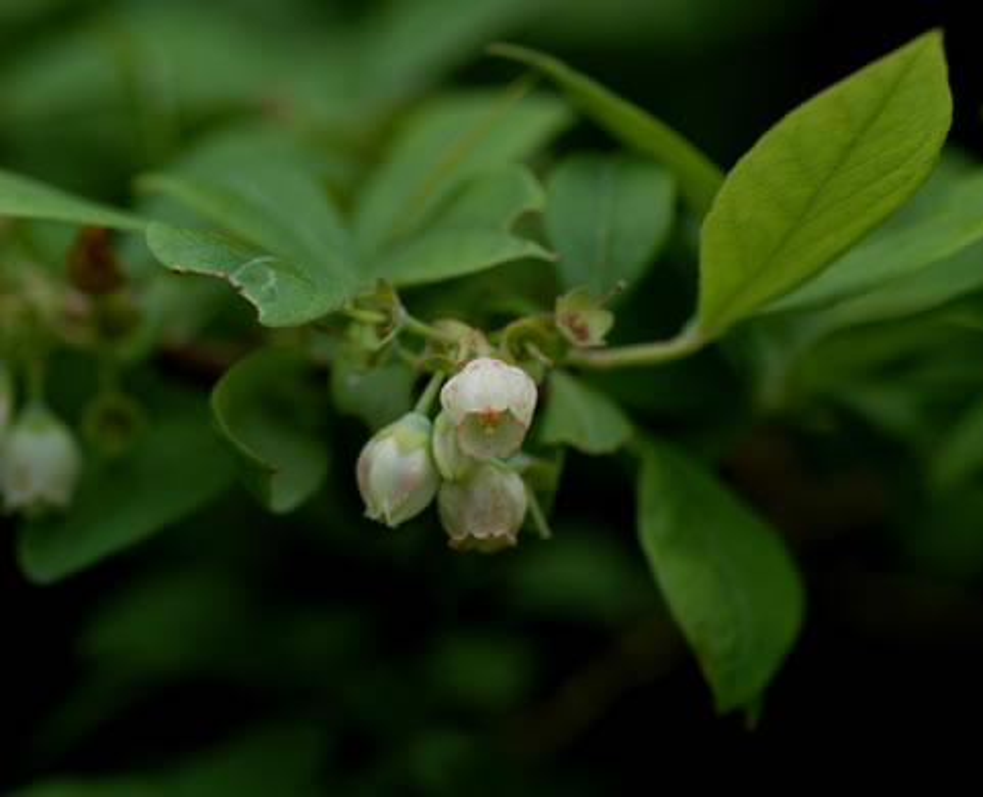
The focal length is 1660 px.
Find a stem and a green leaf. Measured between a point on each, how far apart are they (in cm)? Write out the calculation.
Stem: at (638, 352), depth ~ 11.7 cm
Green leaf: at (822, 182), depth ~ 10.3 cm
Gap in the image plane ~ 1.4 cm
Depth gap = 11.7 - 10.3 = 1.4 cm
Distance = sqrt(gap in the image plane**2 + depth gap**2) = sqrt(1.4**2 + 1.4**2) = 2.0 cm
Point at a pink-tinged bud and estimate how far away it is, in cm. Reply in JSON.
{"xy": [399, 471], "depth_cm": 10.2}
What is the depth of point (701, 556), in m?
0.11
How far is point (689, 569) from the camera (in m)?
0.11
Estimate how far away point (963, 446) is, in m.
0.13
